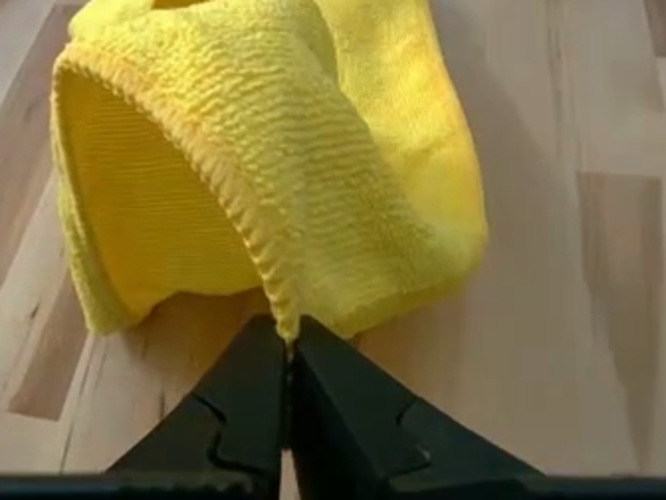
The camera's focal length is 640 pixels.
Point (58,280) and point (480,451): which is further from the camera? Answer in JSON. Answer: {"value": "point (58,280)"}
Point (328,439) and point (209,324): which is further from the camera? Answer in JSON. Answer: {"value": "point (209,324)"}
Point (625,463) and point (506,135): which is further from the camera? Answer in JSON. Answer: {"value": "point (506,135)"}
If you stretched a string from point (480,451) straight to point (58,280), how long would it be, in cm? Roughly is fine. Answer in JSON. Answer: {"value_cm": 23}
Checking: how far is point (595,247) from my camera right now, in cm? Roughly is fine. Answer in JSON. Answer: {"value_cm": 26}
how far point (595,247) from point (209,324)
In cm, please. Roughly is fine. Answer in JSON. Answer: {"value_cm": 15}
